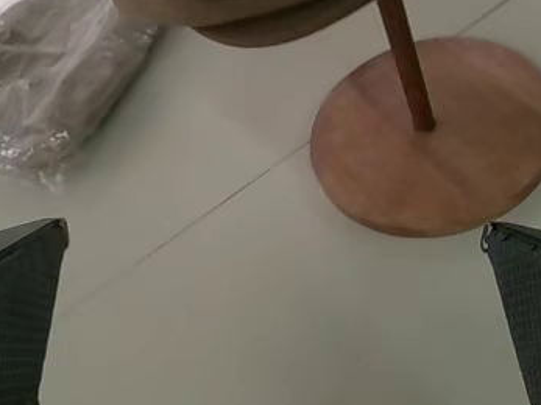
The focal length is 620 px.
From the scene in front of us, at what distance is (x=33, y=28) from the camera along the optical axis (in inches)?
21.29

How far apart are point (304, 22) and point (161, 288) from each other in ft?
0.716

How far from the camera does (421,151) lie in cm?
34.6

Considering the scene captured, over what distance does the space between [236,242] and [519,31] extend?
0.693ft

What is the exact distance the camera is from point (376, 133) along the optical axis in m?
0.363

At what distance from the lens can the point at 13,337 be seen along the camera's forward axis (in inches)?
2.97

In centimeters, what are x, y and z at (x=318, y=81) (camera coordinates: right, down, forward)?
(3.2, -8.1, 41.3)

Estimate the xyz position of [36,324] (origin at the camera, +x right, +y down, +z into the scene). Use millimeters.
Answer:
(-33, 17, 85)

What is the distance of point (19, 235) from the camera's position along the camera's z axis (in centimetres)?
8.5

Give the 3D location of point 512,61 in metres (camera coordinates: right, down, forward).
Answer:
(0.137, -0.081, 0.358)

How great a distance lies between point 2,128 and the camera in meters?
0.452

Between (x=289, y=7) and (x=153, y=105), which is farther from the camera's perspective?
(x=153, y=105)

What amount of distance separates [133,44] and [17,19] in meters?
0.141

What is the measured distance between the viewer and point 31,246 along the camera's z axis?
84 mm

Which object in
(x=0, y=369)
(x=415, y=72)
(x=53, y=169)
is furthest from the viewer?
(x=53, y=169)

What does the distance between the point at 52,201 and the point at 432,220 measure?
0.271 metres

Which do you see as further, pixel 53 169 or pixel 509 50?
pixel 53 169

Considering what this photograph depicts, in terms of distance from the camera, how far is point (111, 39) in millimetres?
491

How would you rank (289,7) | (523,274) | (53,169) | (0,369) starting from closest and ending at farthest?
1. (0,369)
2. (523,274)
3. (289,7)
4. (53,169)

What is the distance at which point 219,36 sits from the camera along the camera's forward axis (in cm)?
20.1

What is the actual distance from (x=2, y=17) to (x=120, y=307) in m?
0.353

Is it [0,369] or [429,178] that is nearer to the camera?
[0,369]

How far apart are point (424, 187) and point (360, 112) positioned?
68mm
